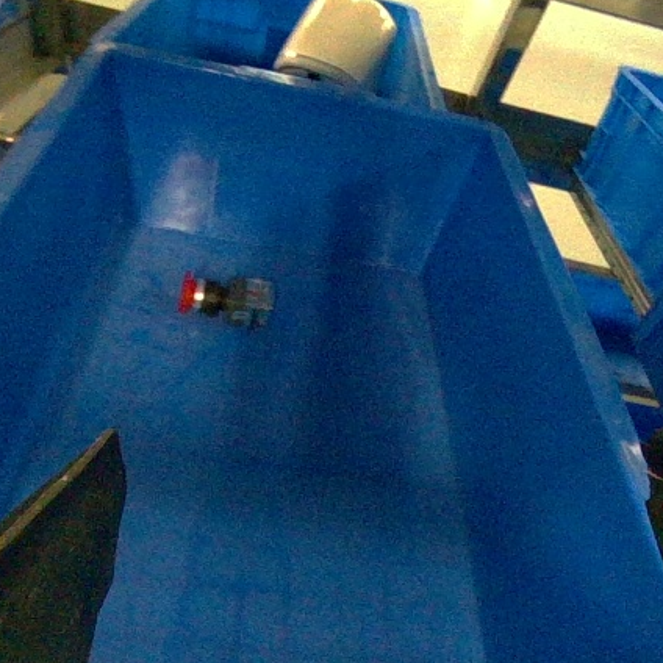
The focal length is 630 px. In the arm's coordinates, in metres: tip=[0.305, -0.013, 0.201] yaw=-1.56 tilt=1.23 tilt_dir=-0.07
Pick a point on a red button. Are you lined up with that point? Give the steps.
Red button: at (224, 296)
Going straight down, the gripper lands: below the picture
Offset right in the picture ≈ -0.027 m
Offset up in the picture ≈ 0.316 m
Picture right, in the arm's axes = (cos(yaw), sin(yaw)) = (cos(-1.56), sin(-1.56)) = (0.011, -1.000)
Picture up, in the arm's axes = (-sin(yaw), cos(yaw)) = (1.000, 0.011)
Move = offset right × picture right + offset up × picture up = -0.027 × (0.011, -1.000) + 0.316 × (1.000, 0.011) = (0.316, 0.030) m
Goal = tip + move = (0.305, -0.013) + (0.316, 0.030) = (0.621, 0.017) m
Length of the move = √(0.316² + 0.030²) = 0.317 m
Lined up (within 0.02 m)? 0.317 ≥ 0.02, so no
